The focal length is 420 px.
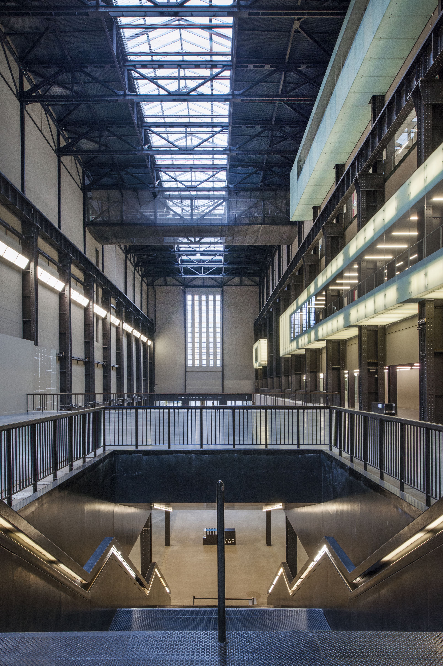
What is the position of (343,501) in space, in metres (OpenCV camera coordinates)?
(2.64, 3.67, 9.21)

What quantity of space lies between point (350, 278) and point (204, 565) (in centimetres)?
1629

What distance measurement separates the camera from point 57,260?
2880cm

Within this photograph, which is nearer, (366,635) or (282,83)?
(366,635)

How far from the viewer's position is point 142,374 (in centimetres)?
5691

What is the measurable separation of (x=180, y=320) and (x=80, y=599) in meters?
59.4

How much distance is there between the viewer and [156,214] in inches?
1346

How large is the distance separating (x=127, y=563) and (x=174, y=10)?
20.5 metres

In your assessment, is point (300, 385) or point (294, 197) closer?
point (294, 197)

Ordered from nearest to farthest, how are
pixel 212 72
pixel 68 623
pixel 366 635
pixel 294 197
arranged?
pixel 366 635 → pixel 68 623 → pixel 212 72 → pixel 294 197

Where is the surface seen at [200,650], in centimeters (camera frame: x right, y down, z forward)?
(-17, 258, 344)

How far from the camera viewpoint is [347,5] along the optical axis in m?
17.8

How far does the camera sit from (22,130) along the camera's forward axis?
74.5 ft

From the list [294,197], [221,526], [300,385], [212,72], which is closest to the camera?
[221,526]

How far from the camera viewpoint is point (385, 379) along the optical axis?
72.7 feet

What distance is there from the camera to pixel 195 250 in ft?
174

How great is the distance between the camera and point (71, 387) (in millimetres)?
29875

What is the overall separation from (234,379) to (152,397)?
932 inches

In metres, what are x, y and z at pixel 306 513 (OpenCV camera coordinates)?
(2.46, 5.21, 12.26)

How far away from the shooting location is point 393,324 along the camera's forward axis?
2044 cm

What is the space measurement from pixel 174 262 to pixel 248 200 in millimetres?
26185

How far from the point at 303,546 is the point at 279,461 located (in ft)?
10.4

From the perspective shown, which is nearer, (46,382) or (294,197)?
(46,382)
